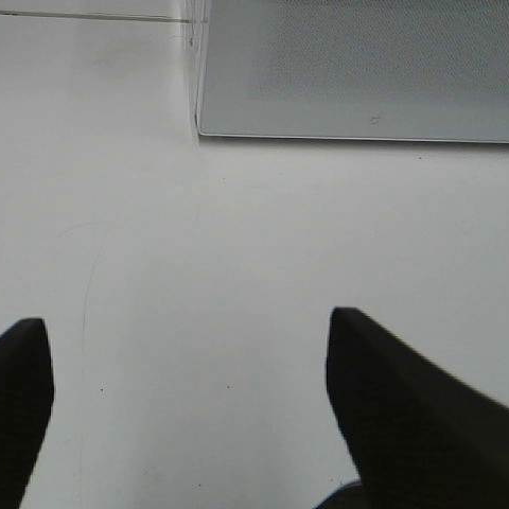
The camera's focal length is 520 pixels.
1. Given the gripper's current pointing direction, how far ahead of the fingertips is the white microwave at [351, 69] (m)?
Around 0.36 metres forward.
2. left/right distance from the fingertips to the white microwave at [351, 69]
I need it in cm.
14 centimetres to the right to line up with the white microwave at [351, 69].
